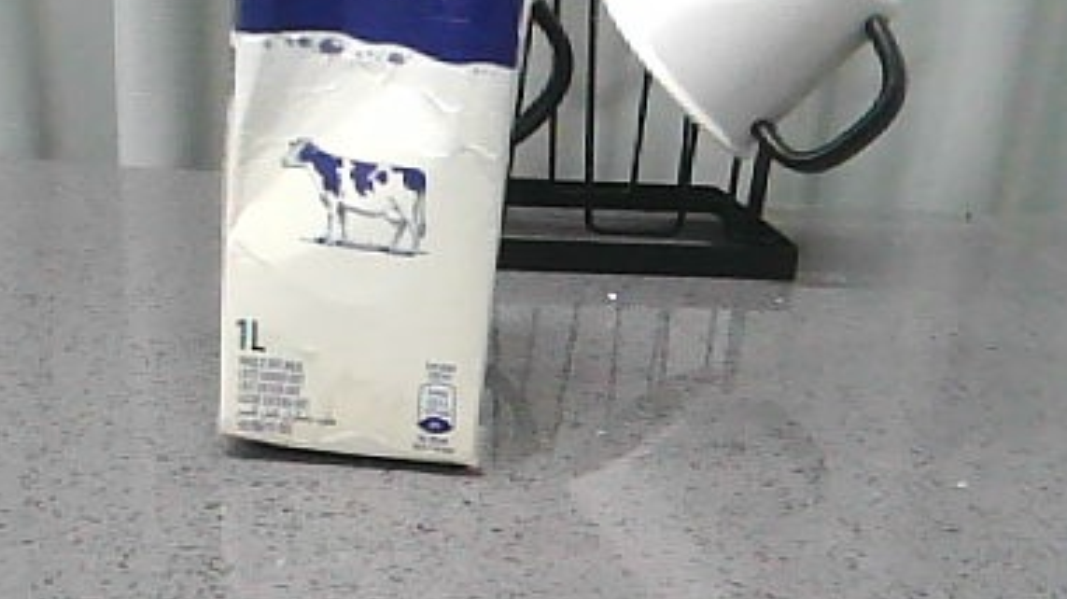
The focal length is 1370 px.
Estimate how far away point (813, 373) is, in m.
0.493
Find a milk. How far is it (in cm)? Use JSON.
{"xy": [382, 15], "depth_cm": 33.8}
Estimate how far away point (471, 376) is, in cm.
37.3
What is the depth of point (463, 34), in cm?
33.8
